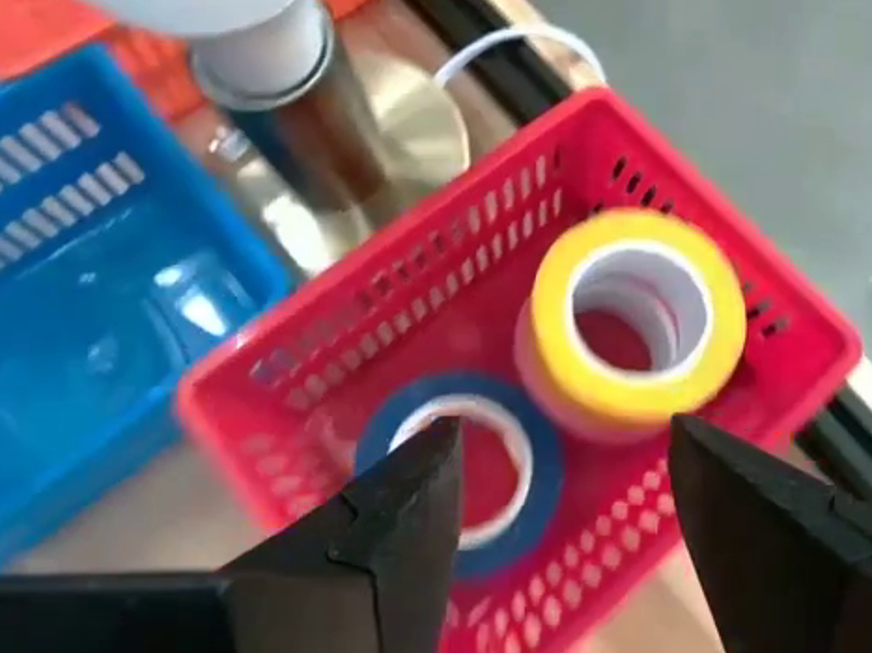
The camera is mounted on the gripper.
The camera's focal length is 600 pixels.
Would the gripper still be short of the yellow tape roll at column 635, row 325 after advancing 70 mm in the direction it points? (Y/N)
Y
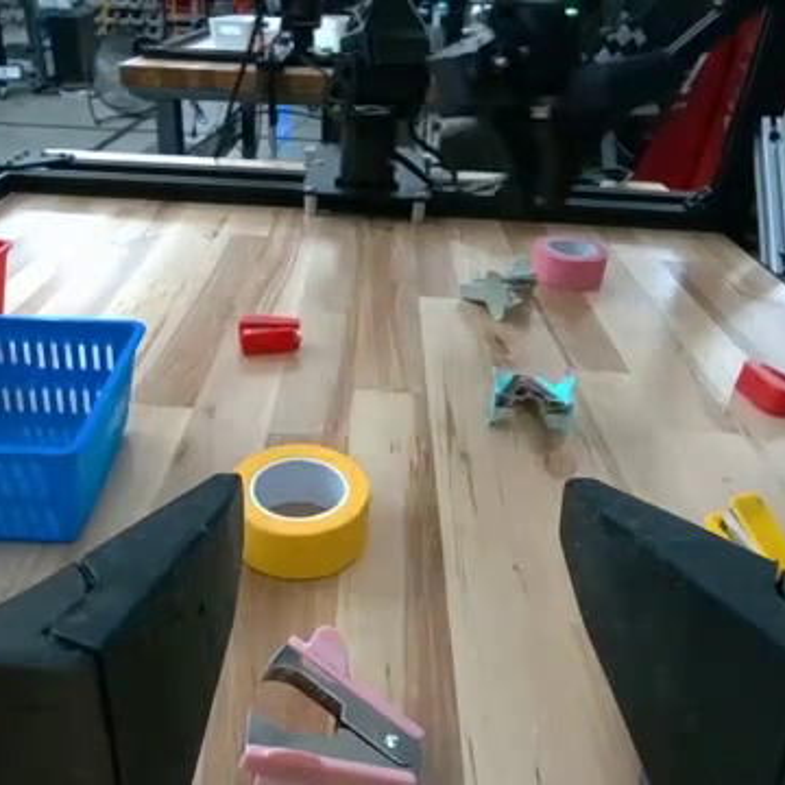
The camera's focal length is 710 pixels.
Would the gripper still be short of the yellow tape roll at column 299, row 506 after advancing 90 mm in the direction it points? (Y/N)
Y
